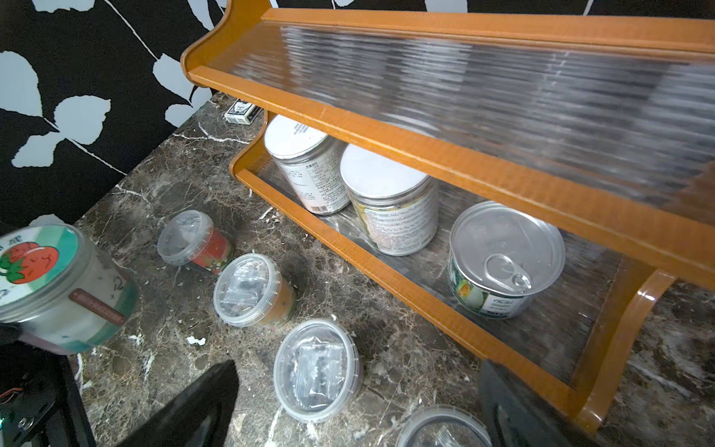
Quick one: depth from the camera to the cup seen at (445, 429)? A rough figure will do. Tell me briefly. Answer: Roughly 159 mm.
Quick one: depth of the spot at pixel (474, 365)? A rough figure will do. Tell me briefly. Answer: Roughly 221 mm.
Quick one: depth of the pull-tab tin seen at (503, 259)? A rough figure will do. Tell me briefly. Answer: Roughly 182 mm.
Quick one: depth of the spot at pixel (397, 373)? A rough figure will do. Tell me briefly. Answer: Roughly 235 mm.
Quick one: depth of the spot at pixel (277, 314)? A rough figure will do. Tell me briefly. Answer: Roughly 265 mm.
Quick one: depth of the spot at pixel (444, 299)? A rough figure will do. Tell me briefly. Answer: Roughly 253 mm.
